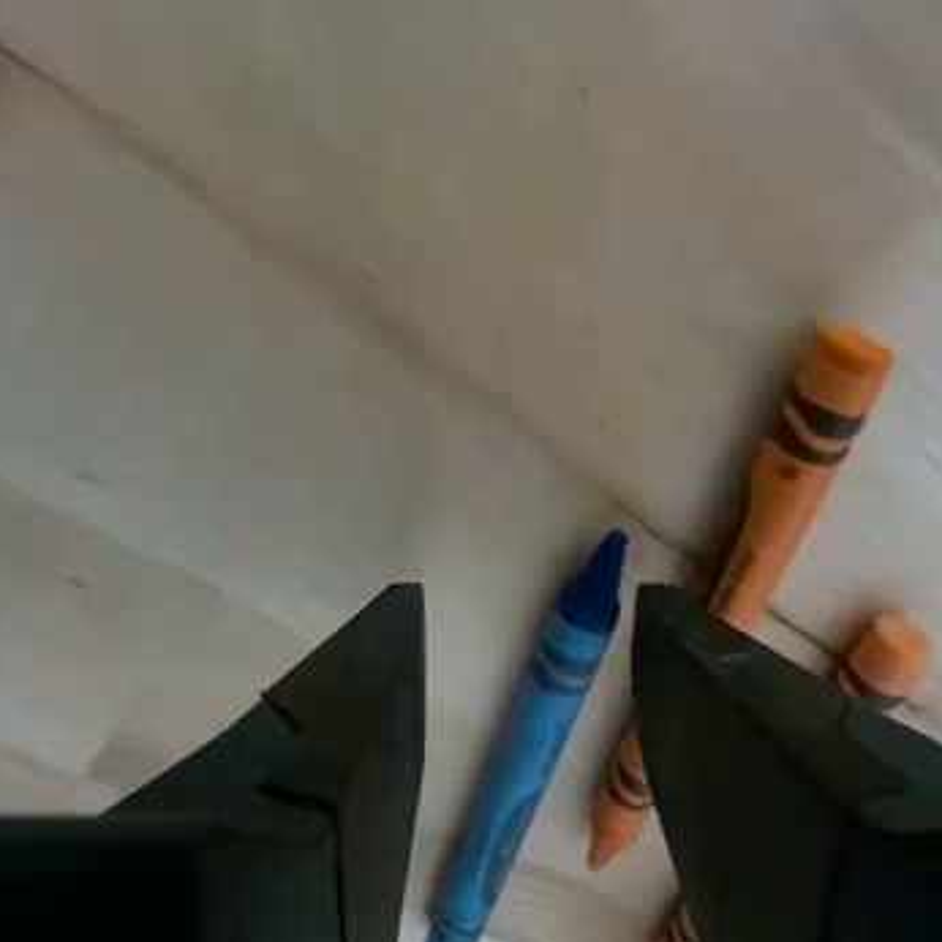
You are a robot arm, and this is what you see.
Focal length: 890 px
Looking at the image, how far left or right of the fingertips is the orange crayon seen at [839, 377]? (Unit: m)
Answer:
Right by 0.030 m.
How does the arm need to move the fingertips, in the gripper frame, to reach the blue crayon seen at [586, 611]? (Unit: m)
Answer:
Right by 0.005 m; up by 0.002 m; forward by 0.003 m.
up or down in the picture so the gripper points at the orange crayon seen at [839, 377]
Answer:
Up.
